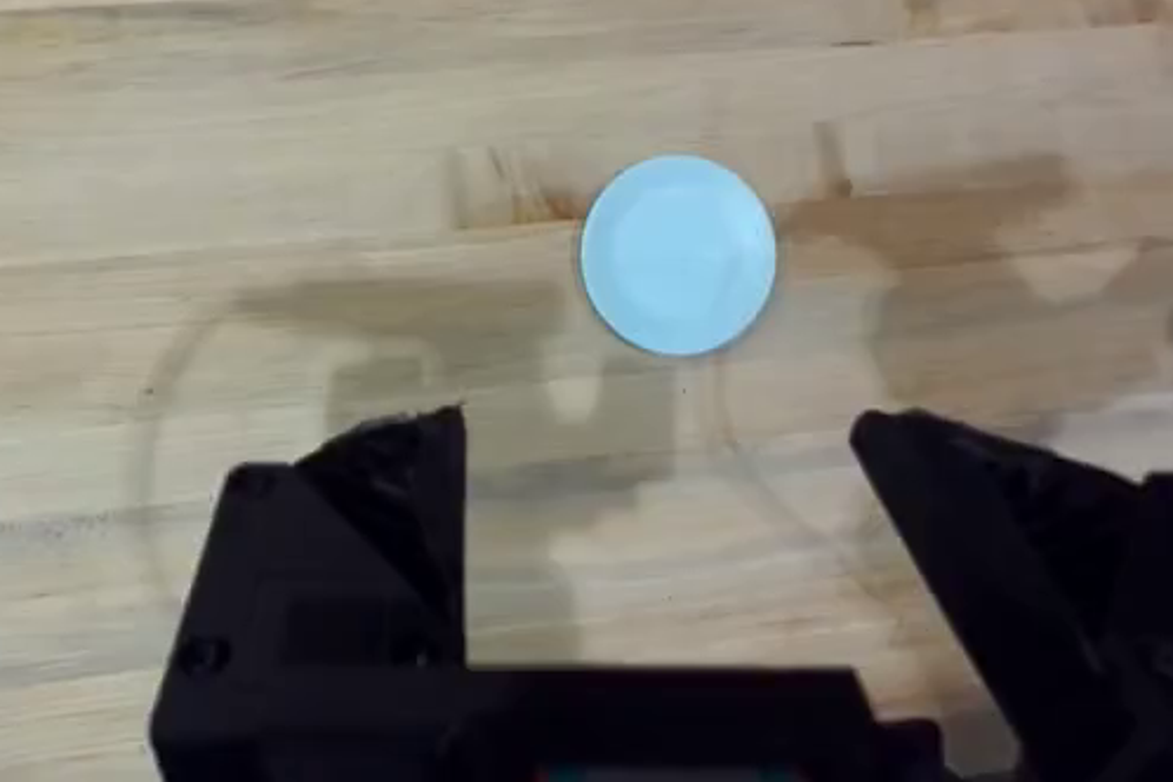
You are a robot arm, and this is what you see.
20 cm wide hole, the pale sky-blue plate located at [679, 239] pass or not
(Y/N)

Y

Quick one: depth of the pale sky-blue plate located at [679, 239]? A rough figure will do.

It's 50 cm away.

